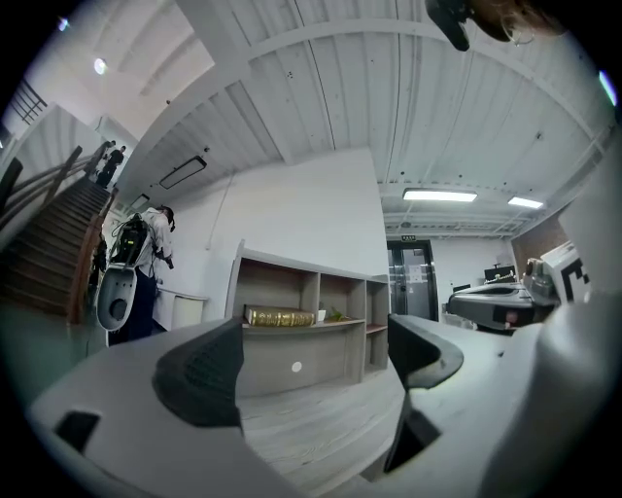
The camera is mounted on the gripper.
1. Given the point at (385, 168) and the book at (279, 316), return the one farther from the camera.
point at (385, 168)
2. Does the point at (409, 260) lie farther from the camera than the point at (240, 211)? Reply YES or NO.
YES
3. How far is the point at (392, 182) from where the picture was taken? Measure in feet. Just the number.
6.6
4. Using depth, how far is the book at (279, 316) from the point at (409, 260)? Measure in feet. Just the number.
12.8
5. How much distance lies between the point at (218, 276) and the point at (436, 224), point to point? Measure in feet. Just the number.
14.4
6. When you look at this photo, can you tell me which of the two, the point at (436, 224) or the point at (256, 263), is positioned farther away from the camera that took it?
point at (436, 224)
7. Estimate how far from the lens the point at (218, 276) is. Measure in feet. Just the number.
4.4
